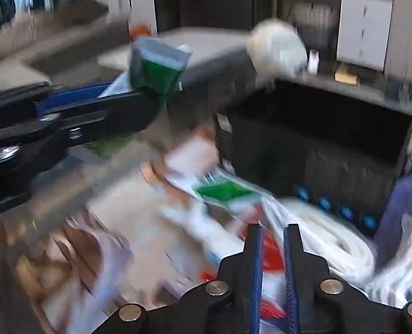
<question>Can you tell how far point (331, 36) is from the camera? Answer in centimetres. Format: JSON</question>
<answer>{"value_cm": 167.6}</answer>
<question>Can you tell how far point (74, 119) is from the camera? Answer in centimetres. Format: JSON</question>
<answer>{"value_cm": 11.5}</answer>
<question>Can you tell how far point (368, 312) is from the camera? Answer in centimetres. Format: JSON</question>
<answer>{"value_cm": 5.9}</answer>
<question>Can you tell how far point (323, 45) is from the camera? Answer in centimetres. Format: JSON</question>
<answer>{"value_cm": 174.6}</answer>
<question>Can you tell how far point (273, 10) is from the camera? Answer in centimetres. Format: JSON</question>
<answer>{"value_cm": 197.2}</answer>
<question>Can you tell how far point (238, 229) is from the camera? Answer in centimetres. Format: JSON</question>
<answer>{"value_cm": 23.5}</answer>
